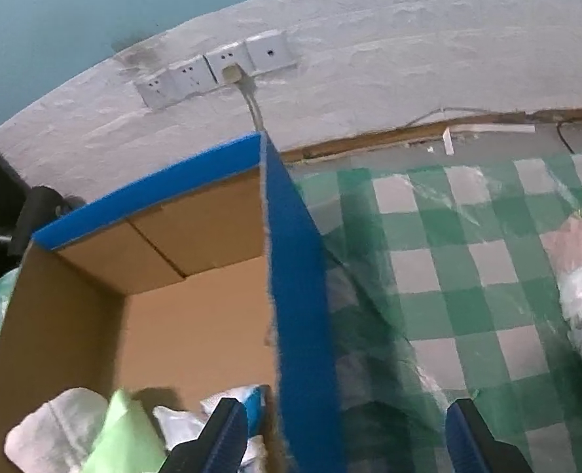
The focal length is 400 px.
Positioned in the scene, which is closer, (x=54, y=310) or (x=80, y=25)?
(x=54, y=310)

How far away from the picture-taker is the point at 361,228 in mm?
295

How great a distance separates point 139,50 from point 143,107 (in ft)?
0.470

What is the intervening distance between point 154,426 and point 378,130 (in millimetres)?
790

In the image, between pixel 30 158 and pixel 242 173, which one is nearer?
pixel 242 173

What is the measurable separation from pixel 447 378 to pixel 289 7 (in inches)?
27.21

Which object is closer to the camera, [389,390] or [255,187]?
[389,390]

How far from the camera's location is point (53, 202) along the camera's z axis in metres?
0.944

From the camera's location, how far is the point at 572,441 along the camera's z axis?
0.174 metres

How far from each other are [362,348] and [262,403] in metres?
0.073

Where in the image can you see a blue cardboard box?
(308, 383)

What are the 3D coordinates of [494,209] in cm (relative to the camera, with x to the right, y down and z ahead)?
(15.4, -2.5, 27.9)

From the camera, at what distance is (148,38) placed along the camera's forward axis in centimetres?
70.8

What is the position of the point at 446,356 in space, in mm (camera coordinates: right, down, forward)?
(94, 71, 223)

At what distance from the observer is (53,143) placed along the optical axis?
2.935 feet

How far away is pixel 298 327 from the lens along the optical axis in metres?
0.180

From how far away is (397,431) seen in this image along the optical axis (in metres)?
0.202

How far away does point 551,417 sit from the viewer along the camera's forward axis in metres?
0.187
